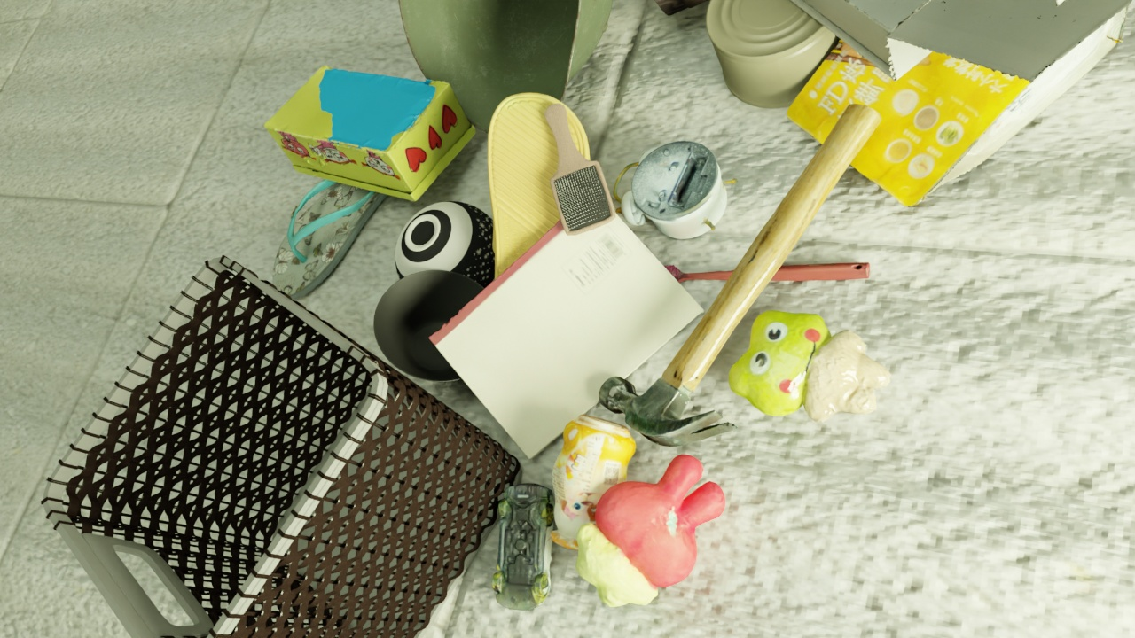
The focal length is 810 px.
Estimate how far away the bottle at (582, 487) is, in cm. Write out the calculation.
Edges: (605, 420), (569, 549)
True span across the line of sight: about 11.3 cm
Span in pixels = sqrt((605 - 569)^2 + (549 - 420)^2) = 134 px
Depth = focal length * true span / span in pixels = 810 * 11.3 / 134 = 68.3 cm
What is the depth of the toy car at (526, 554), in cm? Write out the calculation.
Edges: (527, 483), (520, 610)
True span across the line of sight: about 11.0 cm
Span in pixels = sqrt((527 - 520)^2 + (610 - 483)^2) = 127 px
Depth = focal length * true span / span in pixels = 810 * 11.0 / 127 = 70.2 cm
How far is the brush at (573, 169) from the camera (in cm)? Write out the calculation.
Edges: (550, 105), (591, 227)
True span across the line of sight: about 12.0 cm
Span in pixels = sqrt((591 - 550)^2 + (227 - 105)^2) = 129 px
Depth = focal length * true span / span in pixels = 810 * 12.0 / 129 = 75.3 cm
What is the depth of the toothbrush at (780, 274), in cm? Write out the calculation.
Edges: (672, 274), (868, 271)
True span across the line of sight: about 17.4 cm
Span in pixels = sqrt((868 - 672)^2 + (274 - 271)^2) = 196 px
Depth = focal length * true span / span in pixels = 810 * 17.4 / 196 = 71.9 cm
